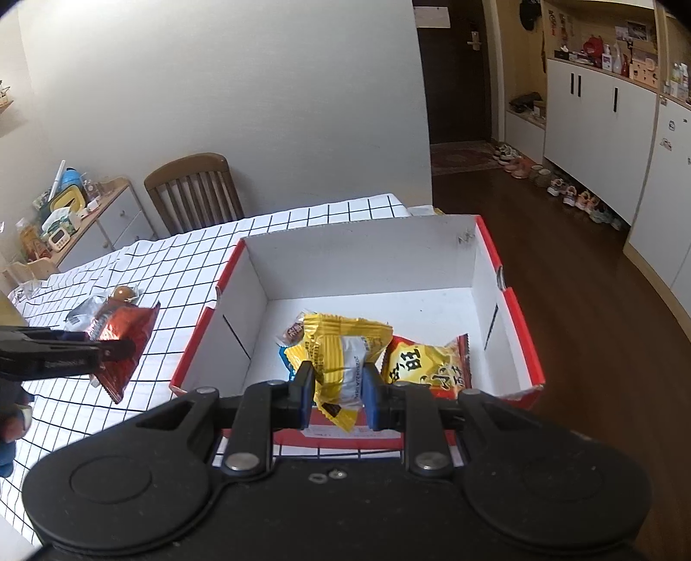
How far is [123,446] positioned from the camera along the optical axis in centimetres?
5.2

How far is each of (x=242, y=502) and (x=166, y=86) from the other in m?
1.36

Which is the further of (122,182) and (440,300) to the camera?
(122,182)

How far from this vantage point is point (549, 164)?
1.90 meters

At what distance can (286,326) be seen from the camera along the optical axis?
0.40 meters

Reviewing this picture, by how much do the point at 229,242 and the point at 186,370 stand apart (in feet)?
1.24

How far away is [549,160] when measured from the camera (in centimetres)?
185.5

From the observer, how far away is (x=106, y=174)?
3.590 feet

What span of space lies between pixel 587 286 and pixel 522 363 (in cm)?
150.5

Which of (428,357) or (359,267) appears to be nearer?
(428,357)

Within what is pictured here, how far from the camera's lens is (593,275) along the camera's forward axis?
127.3 centimetres

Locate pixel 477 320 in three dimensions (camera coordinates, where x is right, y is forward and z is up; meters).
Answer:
(0.159, 0.348, -0.030)

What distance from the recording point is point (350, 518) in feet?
0.14

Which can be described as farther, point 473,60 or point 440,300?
point 473,60

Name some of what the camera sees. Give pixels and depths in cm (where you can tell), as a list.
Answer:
- yellow snack packet (339,349): 14.1 cm
- red-and-white box (509,301): 23.1 cm
- small brown wrapper (295,331)

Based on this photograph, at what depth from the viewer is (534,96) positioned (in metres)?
1.96

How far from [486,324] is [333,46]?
108.7 centimetres

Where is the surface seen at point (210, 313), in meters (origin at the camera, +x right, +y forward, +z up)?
(-0.124, 0.291, -0.018)
